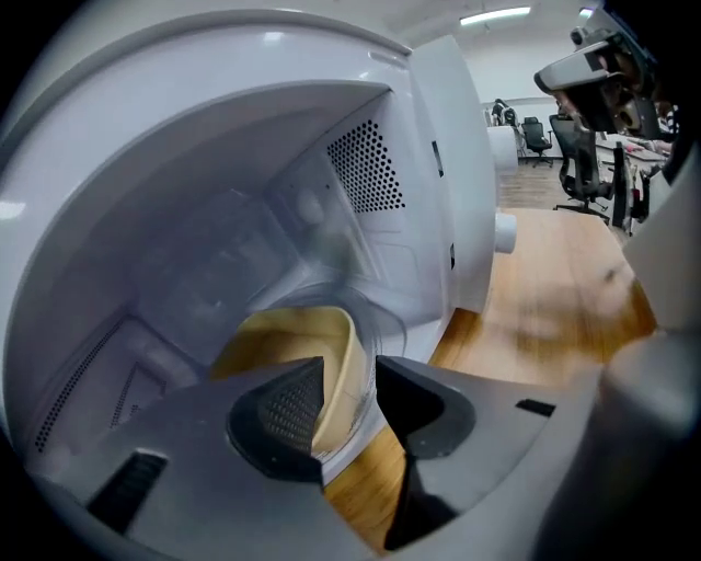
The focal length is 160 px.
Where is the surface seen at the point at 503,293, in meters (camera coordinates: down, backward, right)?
(0.022, -0.172, 0.205)

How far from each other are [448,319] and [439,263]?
8.5 centimetres

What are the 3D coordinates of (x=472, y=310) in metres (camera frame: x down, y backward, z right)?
(0.042, -0.176, 0.154)

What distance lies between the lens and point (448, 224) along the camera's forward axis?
119 mm

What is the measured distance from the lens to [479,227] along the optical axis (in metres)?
0.11

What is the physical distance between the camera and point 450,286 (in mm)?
152

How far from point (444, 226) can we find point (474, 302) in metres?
0.12

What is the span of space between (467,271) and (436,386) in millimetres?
132

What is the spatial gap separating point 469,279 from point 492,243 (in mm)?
50

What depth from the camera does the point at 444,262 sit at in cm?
12.9

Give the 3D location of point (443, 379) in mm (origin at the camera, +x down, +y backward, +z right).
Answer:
(48, -64, 44)

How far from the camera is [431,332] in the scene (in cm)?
15.8

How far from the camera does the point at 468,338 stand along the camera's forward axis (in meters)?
0.16

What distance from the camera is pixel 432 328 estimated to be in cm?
16.1

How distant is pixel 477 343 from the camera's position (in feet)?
0.50

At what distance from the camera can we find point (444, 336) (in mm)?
178
